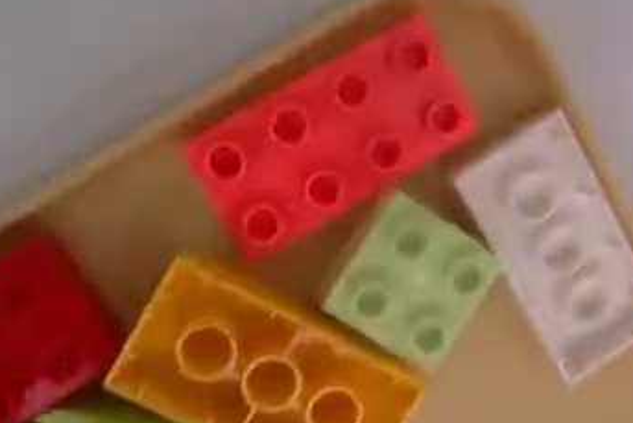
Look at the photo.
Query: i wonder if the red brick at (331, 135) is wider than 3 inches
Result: no
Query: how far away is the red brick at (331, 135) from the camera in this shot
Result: Depth: 16.7 centimetres.
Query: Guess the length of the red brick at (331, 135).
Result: close to 6.3 centimetres
